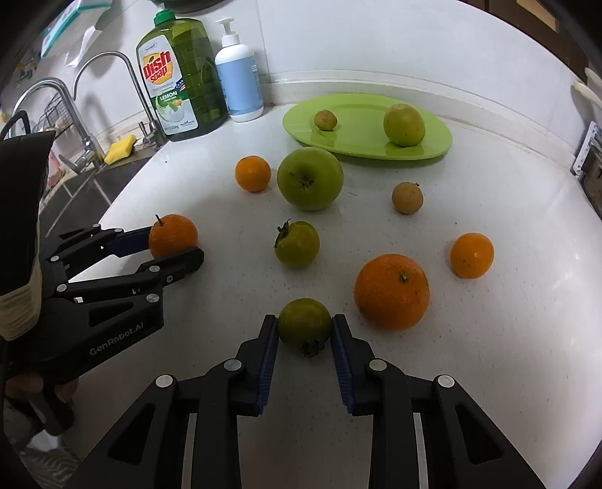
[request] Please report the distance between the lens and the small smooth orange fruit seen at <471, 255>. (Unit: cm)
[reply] 12.3cm
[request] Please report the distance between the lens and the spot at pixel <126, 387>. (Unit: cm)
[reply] 11.2cm
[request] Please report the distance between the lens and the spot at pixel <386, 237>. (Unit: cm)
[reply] 16.6cm
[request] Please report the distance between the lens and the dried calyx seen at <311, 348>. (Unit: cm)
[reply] 10.7cm
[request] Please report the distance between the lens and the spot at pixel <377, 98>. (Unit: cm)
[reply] 30.2cm
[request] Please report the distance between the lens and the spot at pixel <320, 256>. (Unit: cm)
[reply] 16.1cm
